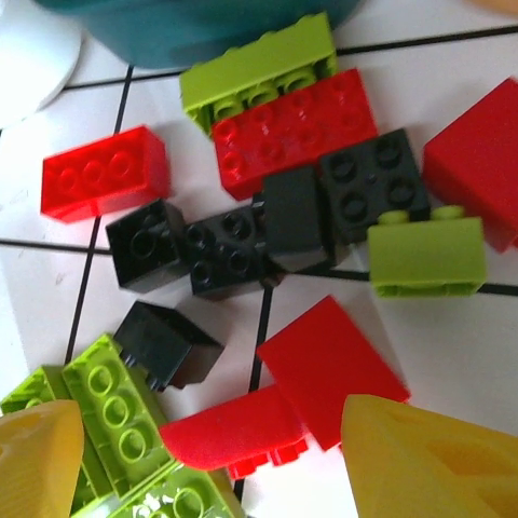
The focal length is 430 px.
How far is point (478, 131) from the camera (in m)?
0.13
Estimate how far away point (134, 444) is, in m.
0.18
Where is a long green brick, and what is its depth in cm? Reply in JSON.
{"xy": [120, 409], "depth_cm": 18.9}
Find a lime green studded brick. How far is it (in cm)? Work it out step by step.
Position in the image: (295, 56)
Endpoints: (184, 107), (331, 38)
Apparent span = √((331 − 184)² + (107 − 38)²) = 162 px
Physical span ≈ 6.2 cm
Distance = focal length × physical span ÷ apparent span = 430 × 6.2 ÷ 162 = 16.5 cm
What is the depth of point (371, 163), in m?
0.15
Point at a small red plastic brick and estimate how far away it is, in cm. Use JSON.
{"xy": [120, 172], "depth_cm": 20.1}
